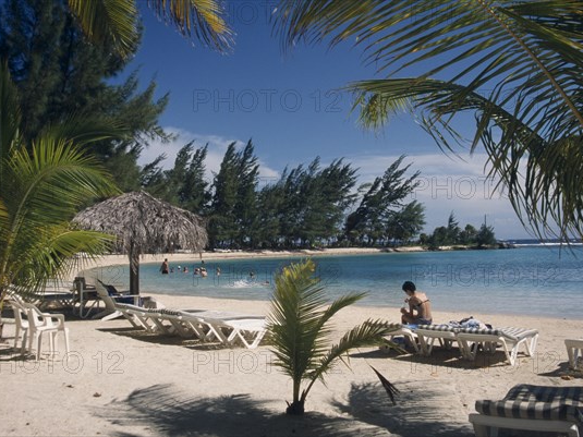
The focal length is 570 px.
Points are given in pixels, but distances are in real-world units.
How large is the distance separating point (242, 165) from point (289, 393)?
56131 mm

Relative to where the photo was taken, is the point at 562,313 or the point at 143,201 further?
the point at 562,313

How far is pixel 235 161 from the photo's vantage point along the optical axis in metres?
60.2

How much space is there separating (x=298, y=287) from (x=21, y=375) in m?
3.25

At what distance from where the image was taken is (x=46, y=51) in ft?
50.7

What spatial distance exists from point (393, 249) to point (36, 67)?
65.2 m

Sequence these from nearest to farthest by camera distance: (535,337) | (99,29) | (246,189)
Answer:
(99,29) → (535,337) → (246,189)

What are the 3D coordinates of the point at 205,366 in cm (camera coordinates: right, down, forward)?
(-102, 176, 672)

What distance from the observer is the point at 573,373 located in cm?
644

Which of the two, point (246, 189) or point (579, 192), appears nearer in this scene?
point (579, 192)

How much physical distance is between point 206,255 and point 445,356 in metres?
47.7

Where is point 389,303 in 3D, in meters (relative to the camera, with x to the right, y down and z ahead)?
(3.30, 2.86, 18.99)

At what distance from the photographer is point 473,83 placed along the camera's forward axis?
2594mm

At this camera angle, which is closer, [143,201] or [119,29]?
[119,29]

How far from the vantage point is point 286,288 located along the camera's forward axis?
4489 mm

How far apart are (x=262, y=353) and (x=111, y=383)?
2377 mm

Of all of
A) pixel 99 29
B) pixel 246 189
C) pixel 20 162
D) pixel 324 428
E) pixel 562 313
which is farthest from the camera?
pixel 246 189

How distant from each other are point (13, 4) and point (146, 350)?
11.7 m

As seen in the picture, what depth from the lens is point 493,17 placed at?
2569mm

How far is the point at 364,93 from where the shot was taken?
4.48 meters

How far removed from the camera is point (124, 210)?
12.0m

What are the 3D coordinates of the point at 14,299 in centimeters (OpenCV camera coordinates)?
(-389, 113, 801)

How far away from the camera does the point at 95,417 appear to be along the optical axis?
14.7 feet
